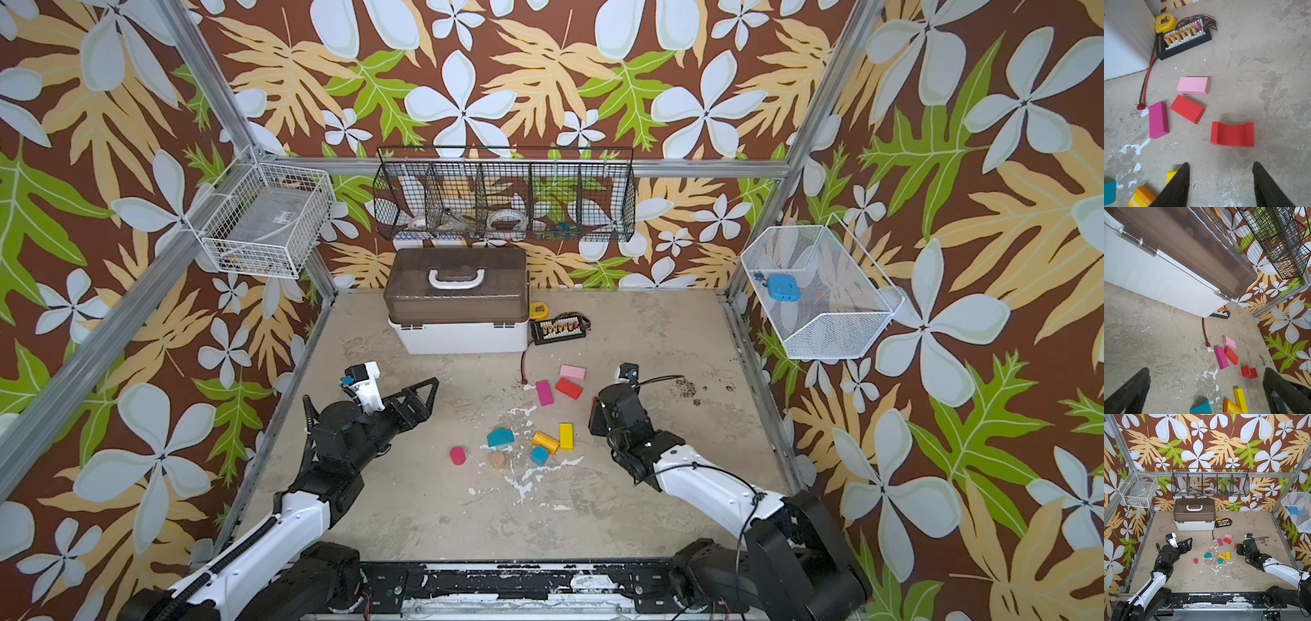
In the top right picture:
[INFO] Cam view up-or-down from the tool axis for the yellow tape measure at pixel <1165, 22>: up
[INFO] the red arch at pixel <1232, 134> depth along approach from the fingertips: 7.0 centimetres
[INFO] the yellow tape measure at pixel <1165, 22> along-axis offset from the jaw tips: 31.2 centimetres
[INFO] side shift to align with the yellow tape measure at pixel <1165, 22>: 14.4 centimetres to the left
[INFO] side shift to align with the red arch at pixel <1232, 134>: 2.0 centimetres to the right
